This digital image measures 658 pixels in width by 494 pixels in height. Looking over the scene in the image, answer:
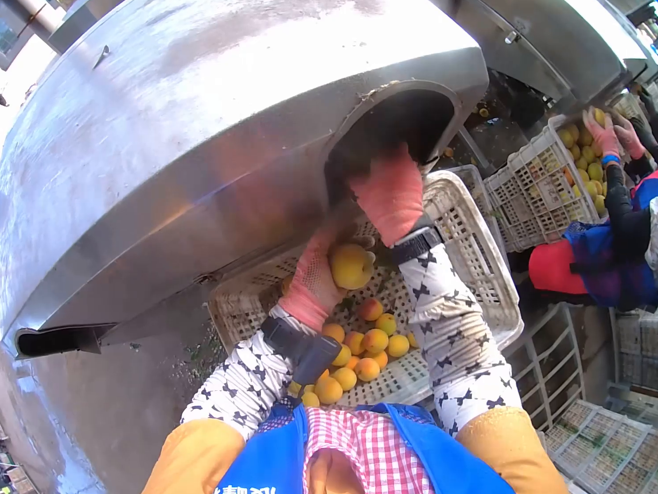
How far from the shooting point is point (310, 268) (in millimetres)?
331

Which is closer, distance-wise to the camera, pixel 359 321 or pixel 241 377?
pixel 241 377

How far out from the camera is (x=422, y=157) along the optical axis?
40.5 cm

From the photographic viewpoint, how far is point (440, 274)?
295 mm

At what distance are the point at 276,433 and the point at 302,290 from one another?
0.17m

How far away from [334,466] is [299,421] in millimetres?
67

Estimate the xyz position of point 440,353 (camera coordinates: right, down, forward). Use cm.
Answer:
(13.2, 12.6, 28.6)

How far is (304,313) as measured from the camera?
328 mm

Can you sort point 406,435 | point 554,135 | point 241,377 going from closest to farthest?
1. point 406,435
2. point 241,377
3. point 554,135

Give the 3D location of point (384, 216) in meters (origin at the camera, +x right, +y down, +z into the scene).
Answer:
(0.064, -0.035, 0.306)

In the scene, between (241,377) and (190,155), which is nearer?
(190,155)

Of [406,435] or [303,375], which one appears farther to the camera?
[303,375]

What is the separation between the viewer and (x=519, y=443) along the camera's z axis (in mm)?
147

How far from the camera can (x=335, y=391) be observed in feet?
1.79

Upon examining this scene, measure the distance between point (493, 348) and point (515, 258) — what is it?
121.0 centimetres

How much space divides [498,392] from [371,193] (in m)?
0.27

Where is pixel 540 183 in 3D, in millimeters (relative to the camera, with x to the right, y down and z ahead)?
(678, -211, 660)

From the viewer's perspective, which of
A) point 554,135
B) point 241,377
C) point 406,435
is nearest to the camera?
point 406,435

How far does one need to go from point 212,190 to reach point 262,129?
0.06m

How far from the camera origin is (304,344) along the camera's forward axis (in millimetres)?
319

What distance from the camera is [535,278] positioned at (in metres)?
0.71

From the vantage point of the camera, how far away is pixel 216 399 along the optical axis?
0.28 m

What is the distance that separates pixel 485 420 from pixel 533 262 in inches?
30.22
